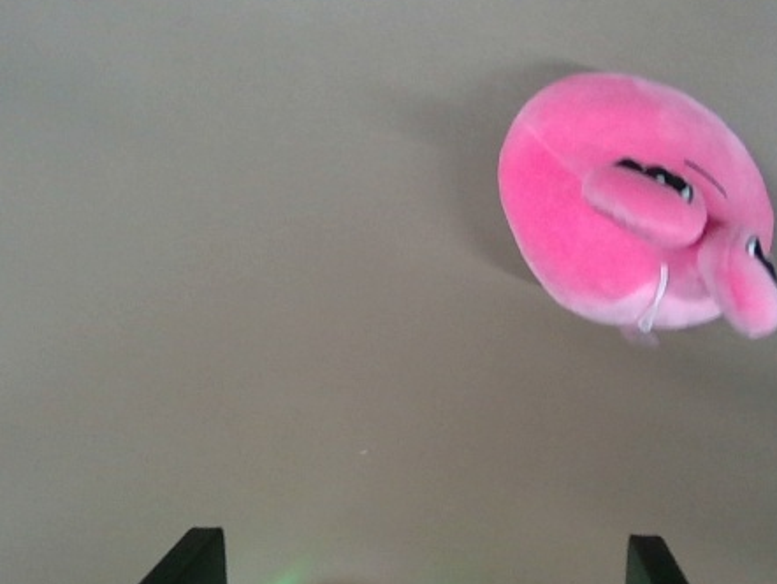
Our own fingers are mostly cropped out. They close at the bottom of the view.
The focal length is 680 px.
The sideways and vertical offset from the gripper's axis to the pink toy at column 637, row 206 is 8.9 centimetres to the right and 10.1 centimetres up.
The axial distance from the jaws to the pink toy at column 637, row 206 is 16.7 centimetres.
